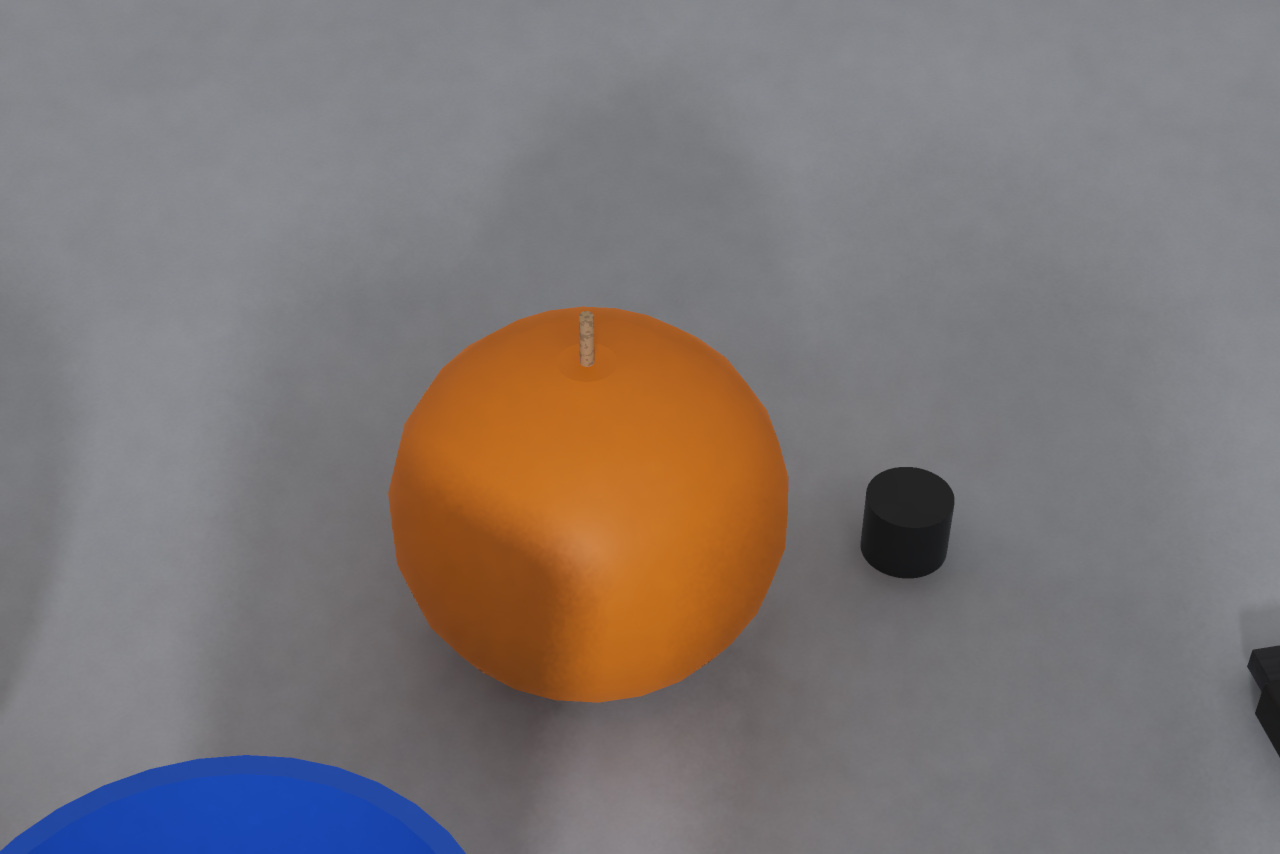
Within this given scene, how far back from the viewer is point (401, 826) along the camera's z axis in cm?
24.2

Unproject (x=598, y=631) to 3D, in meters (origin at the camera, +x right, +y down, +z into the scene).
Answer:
(-0.007, 0.034, 0.330)

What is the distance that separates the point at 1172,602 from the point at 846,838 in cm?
8.9

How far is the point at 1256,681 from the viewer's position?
0.369 metres

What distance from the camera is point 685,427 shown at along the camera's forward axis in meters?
0.333

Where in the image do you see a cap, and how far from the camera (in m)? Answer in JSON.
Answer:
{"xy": [907, 522], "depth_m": 0.384}

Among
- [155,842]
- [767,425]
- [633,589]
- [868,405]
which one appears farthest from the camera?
[868,405]

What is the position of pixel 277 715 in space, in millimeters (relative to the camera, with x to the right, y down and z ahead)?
(-67, 54, 366)

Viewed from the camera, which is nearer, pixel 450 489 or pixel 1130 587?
pixel 450 489

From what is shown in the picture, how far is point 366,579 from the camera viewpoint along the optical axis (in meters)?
0.392

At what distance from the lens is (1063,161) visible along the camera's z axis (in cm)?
50.3

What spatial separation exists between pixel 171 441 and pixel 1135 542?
0.203m

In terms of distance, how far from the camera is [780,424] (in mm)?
427

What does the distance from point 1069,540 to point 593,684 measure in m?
0.115

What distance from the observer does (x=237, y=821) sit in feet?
0.823

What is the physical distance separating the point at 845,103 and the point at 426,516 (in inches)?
9.08

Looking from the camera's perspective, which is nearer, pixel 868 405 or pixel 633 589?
pixel 633 589

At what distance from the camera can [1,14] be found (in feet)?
1.821
